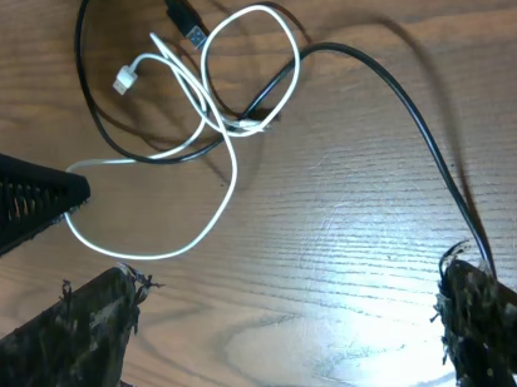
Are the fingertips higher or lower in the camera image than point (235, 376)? Higher
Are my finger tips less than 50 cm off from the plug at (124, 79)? Yes
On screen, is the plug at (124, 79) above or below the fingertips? Above
